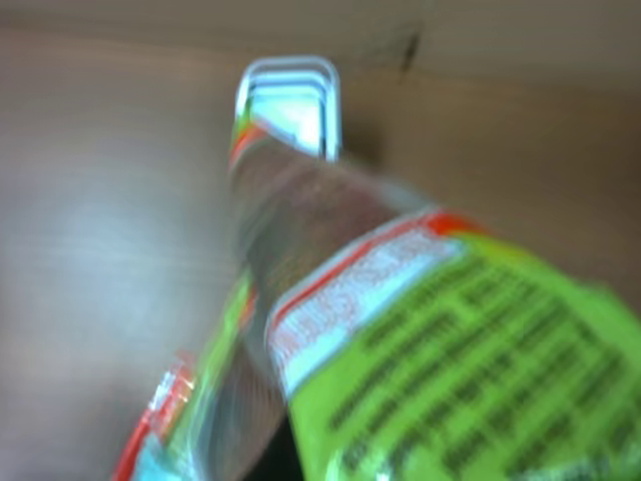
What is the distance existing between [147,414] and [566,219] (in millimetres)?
452

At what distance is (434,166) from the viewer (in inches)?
17.74

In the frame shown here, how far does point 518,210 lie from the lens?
43.1 centimetres

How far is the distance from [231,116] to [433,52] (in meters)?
0.228

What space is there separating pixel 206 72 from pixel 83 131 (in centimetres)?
15.2

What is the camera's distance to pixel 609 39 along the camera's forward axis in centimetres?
37.7

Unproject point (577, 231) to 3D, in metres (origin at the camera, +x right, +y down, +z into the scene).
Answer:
(0.260, -0.009, 0.420)

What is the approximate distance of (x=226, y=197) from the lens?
464 millimetres

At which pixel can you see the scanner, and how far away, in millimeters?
[287,99], 390 millimeters

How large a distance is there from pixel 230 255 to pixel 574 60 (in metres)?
0.399

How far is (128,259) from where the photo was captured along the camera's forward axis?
17.97 inches

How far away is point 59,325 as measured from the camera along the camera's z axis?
44.6cm

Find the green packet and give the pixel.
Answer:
(460,336)

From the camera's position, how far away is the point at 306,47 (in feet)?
1.545

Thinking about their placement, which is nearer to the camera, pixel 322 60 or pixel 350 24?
pixel 350 24

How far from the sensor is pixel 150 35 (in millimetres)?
512

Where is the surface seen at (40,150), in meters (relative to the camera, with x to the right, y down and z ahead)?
(-0.309, -0.100, 0.498)

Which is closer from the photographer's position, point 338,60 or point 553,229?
point 553,229
